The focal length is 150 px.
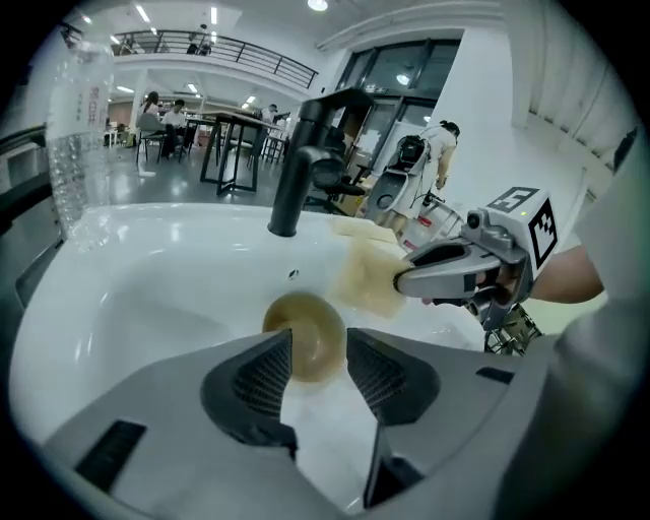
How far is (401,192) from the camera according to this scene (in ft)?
3.821

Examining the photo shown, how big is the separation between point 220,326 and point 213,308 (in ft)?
0.071

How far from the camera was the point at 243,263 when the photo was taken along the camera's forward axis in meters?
0.176

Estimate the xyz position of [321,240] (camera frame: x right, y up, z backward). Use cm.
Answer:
(-0.5, 3.0, -26.4)

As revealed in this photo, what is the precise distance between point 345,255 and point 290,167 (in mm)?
171

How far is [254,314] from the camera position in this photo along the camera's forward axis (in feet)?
0.555

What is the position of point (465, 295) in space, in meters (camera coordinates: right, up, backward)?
(0.131, -0.035, -0.110)

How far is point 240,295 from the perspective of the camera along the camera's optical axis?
0.550ft

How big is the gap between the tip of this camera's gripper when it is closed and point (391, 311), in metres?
0.082

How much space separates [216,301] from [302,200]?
168 millimetres

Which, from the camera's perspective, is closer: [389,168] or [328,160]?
[328,160]

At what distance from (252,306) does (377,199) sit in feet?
4.736

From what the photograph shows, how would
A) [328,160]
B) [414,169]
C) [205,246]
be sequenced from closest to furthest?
[328,160]
[205,246]
[414,169]

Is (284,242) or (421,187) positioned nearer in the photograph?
(284,242)

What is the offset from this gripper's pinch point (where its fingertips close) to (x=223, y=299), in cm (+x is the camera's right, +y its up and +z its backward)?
(-12.2, 0.6, -4.4)

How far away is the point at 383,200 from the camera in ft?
4.246

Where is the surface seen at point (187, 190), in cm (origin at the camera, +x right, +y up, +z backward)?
(-142.5, 70.2, -120.7)

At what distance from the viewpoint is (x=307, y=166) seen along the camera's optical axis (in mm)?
172

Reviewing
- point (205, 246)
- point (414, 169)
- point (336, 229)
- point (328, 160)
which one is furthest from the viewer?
point (414, 169)

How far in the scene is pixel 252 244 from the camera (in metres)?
0.192

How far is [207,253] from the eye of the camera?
151mm

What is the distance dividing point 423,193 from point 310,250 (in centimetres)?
155.0

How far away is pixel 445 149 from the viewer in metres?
1.018

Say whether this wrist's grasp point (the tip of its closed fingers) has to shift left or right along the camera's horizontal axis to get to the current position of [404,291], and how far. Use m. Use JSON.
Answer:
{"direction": "right", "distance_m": 0.072}

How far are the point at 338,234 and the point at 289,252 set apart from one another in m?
0.119

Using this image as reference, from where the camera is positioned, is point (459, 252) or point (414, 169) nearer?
point (459, 252)
